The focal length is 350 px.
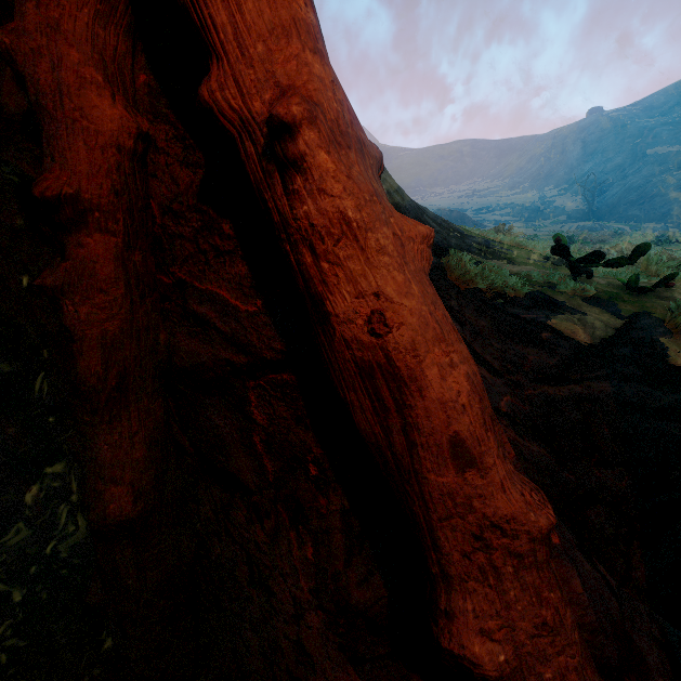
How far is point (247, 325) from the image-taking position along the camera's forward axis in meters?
1.42

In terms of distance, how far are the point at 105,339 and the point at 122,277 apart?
0.26 metres

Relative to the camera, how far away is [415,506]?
0.97m

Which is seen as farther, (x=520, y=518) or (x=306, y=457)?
(x=306, y=457)

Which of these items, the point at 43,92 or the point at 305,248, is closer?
the point at 305,248

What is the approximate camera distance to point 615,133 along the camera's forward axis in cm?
5972

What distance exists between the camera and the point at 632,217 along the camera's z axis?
42109mm

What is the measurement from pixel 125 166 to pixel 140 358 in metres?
0.78

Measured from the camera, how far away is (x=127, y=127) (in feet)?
4.26

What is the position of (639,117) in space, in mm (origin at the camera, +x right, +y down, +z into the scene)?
(53070, -39623, 61711)

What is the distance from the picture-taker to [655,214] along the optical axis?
40020 millimetres

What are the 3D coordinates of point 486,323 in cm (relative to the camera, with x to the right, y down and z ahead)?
(112, -13, 266)

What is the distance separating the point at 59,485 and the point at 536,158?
9653cm

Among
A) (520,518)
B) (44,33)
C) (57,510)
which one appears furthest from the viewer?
(57,510)

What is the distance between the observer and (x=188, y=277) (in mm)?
1484

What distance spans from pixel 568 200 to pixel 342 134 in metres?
67.1

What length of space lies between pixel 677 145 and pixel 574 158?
17958 millimetres

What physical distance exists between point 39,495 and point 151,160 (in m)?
3.04

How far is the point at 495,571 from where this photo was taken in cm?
93

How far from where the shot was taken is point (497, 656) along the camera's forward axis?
90 centimetres

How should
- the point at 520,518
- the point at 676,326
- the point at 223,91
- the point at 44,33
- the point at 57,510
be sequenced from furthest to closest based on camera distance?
the point at 676,326
the point at 57,510
the point at 44,33
the point at 223,91
the point at 520,518

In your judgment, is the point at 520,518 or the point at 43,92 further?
the point at 43,92

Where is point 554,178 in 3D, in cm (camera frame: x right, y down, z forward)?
(4080, -3092, 6608)
